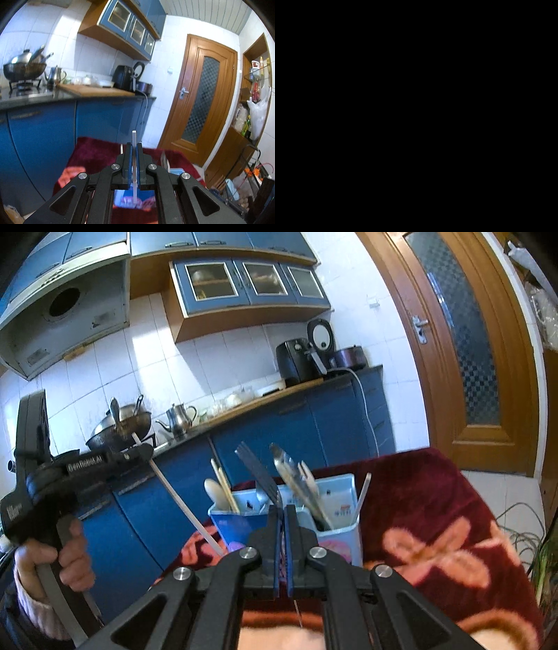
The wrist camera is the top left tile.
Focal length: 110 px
Query: what's the real distance the air fryer at pixel column 123, row 78 to the wooden door at pixel column 199, row 106
I need it in centimetres.
Result: ~107 centimetres
Query: Determine the distance from the surface at column 94, row 90 to the surface at column 169, row 39. I need it in centimetres.
Result: ~146 centimetres
Query: Would the surface at column 146, row 130 be more than 100 centimetres from the camera in this shot? (yes/no)
Result: yes
